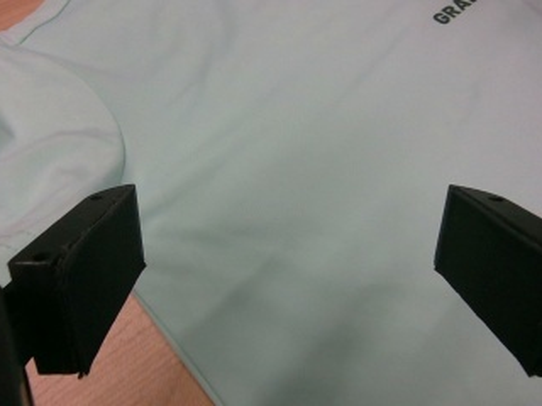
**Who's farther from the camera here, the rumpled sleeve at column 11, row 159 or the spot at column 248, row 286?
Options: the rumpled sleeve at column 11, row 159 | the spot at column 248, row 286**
the rumpled sleeve at column 11, row 159

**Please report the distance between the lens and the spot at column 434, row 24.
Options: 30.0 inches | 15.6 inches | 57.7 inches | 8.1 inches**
8.1 inches

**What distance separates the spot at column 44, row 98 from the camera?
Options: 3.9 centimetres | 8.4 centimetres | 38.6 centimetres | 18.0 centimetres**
18.0 centimetres

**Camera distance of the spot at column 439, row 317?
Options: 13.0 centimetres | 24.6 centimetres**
13.0 centimetres

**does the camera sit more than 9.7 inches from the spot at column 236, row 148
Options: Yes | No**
No

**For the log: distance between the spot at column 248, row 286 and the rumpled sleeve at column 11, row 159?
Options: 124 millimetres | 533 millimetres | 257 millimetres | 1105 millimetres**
124 millimetres

